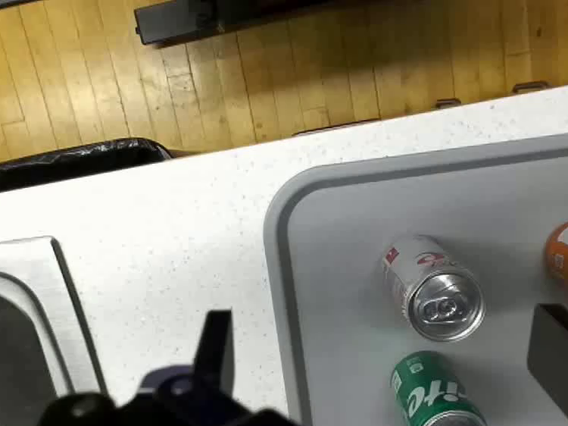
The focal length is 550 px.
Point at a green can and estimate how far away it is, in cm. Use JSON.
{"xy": [443, 418], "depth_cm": 40.2}
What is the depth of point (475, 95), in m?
1.26
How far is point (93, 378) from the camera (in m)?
0.52
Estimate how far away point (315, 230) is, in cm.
47.3
